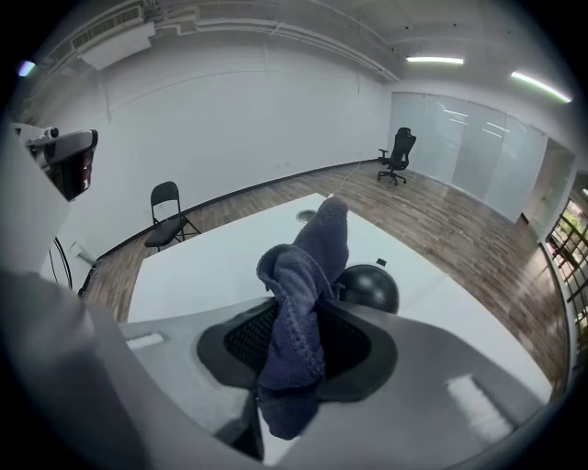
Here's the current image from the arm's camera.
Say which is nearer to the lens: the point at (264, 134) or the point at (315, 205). point at (315, 205)
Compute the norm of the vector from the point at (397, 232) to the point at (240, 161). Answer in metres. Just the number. 2.58
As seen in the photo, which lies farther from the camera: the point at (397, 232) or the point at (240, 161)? point at (240, 161)
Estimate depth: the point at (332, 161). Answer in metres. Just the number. 3.04
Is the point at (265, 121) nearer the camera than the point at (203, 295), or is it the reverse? point at (203, 295)
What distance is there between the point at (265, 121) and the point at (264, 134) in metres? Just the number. 0.23
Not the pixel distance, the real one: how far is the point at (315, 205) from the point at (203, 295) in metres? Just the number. 0.36
